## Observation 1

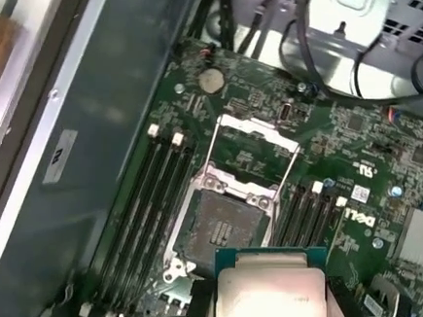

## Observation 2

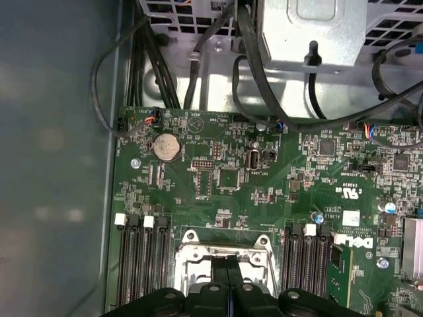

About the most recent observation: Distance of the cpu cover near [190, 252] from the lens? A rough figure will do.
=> 20 centimeters.
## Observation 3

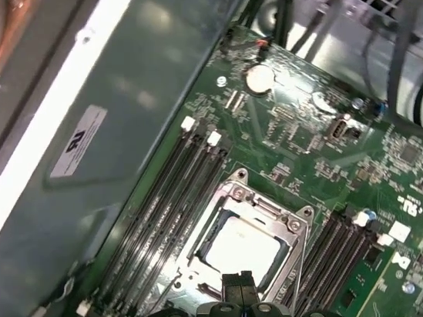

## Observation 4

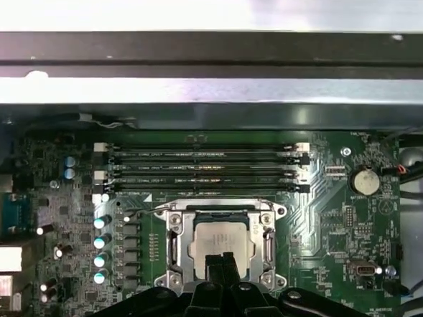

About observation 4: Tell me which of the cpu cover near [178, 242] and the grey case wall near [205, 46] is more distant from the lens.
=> The cpu cover.
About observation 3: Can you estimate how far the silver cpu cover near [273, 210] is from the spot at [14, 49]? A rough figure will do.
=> 18 centimeters.
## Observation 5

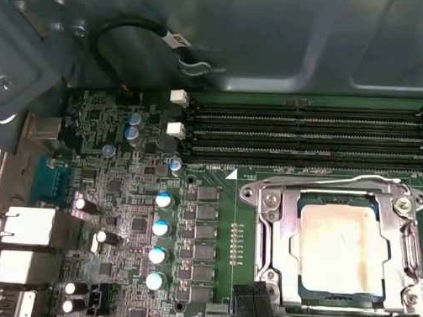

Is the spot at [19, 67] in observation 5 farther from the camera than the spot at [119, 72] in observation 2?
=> No.
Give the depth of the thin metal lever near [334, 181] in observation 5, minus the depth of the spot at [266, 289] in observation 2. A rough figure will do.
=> 6 centimeters.
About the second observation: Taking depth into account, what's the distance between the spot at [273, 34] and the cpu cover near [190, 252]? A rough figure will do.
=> 15 centimeters.
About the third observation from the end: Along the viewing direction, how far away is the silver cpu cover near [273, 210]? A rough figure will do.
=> 22 centimeters.
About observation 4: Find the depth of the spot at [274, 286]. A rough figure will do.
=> 22 centimeters.
